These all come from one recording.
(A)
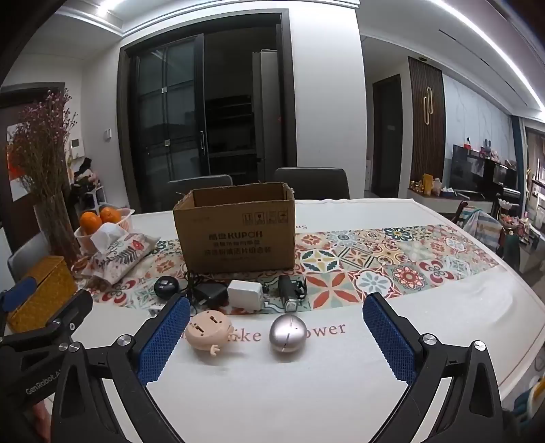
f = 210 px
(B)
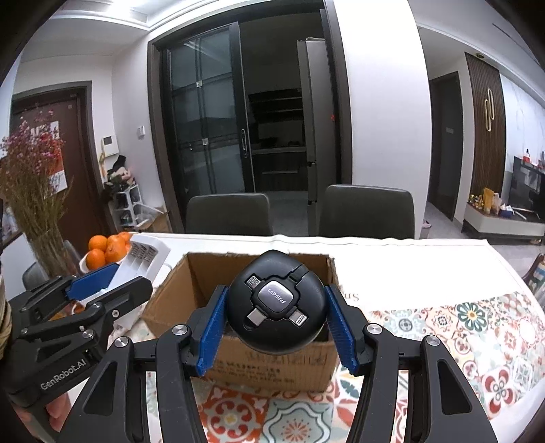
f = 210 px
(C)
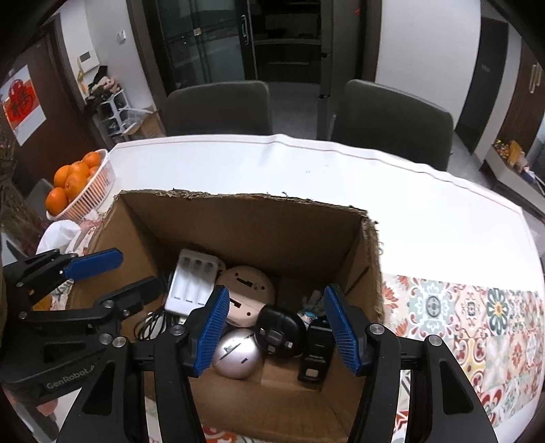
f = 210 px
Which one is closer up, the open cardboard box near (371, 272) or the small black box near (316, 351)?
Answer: open cardboard box
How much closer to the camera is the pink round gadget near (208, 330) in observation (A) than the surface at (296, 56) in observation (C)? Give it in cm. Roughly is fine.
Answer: 186
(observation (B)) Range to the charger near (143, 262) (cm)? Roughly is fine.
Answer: 14
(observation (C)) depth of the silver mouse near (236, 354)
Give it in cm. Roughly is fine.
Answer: 19
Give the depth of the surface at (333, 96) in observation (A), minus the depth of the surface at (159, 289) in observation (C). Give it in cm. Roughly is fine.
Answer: 120
